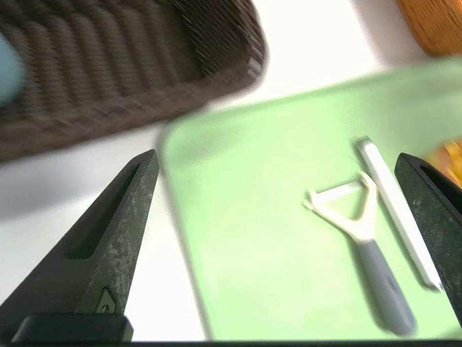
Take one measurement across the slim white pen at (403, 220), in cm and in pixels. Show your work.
True size ≈ 15.7 cm
Edges: (363, 138), (438, 289)
Apparent size = √((438 - 363)² + (289 - 138)²) = 169 px
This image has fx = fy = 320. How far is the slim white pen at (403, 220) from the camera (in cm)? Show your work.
Depth = focal length × true size / apparent size = 320 × 15.7 / 169 = 29.7 cm
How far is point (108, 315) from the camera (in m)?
0.060
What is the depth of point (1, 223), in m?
0.262
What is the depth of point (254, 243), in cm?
28.5
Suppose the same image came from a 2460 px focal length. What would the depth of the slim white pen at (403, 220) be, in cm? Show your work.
Depth = focal length × true size / apparent size = 2460 × 15.7 / 169 = 228.5 cm
